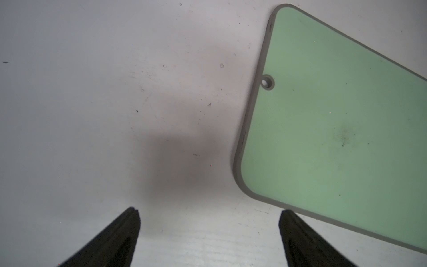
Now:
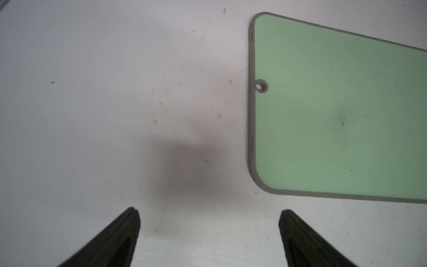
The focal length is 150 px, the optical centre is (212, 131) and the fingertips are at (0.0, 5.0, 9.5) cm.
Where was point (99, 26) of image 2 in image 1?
out of view
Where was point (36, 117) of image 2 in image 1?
out of view
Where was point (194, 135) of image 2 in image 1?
[181, 127]
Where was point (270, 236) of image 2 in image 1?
[261, 230]
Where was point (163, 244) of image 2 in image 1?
[149, 244]
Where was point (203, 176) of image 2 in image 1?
[192, 171]
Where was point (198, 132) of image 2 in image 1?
[185, 123]
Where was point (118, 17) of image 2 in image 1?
out of view
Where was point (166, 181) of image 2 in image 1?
[152, 177]
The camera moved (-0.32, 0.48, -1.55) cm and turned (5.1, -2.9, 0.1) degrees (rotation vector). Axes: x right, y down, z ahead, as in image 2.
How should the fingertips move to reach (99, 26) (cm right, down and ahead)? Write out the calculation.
Match in image 1: out of view, so can't triangulate
Depth ≈ 18.2 cm
Right of the camera ≈ -13.8 cm
Down from the camera ≈ -12.0 cm
From the fingertips = (right, down, depth) − fingertips = (-13.8, -12.0, 18.2) − (0.0, 5.0, 9.5) = (-13.8, -17.0, 8.7) cm
Between the fingers? no
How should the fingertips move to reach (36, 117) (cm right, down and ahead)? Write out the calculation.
Match in image 1: out of view, so can't triangulate
Depth ≈ 14.8 cm
Right of the camera = (x − centre x) × depth ÷ focal length = (36 − 212) × 14.8 ÷ 150 = -17.4 cm
Down from the camera = (y − centre y) × depth ÷ focal length = (117 − 131) × 14.8 ÷ 150 = -1.4 cm
From the fingertips = (right, down, depth) − fingertips = (-17.4, -1.4, 14.8) − (0.0, 5.0, 9.5) = (-17.4, -6.4, 5.3) cm
Between the fingers? no
